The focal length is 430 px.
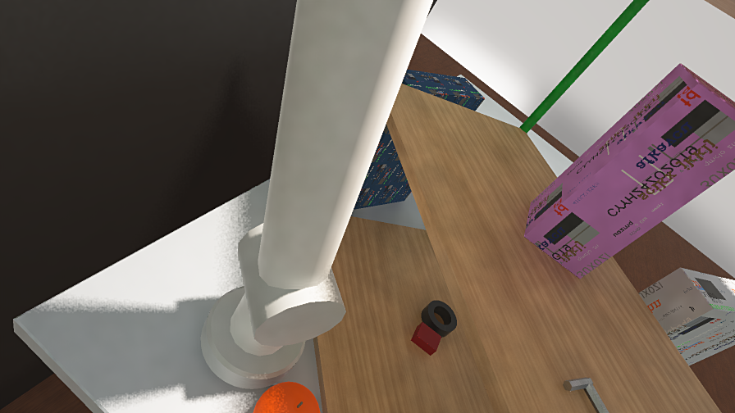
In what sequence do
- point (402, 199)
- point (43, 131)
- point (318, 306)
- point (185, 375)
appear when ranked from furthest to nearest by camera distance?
point (402, 199), point (43, 131), point (185, 375), point (318, 306)

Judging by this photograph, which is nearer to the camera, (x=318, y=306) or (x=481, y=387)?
(x=318, y=306)

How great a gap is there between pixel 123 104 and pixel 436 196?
0.534 m

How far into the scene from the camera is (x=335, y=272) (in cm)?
63.3

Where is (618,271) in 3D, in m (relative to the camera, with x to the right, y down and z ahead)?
(0.287, 0.075, 0.487)

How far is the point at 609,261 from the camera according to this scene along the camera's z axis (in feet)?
1.621

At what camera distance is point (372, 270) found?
672 millimetres

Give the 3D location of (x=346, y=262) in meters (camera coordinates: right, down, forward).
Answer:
(-0.032, 0.087, 0.656)

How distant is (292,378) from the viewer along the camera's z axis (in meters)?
0.507

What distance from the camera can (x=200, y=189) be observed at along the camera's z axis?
106.8 cm

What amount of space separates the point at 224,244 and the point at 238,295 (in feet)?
0.349

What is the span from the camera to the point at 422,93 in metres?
0.563

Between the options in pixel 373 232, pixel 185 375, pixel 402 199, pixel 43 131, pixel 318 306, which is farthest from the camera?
pixel 402 199

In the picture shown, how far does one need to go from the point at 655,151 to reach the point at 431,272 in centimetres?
43.5

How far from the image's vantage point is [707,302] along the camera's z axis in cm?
44.9

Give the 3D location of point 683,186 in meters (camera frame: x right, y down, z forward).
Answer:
(0.265, -0.017, 0.356)

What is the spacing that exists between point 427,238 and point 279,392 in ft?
1.429

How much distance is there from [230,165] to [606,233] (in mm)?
924

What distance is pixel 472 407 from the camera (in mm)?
587

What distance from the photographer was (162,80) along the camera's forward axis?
0.694 meters

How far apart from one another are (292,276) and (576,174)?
0.958 feet

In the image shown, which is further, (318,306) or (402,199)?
(402,199)
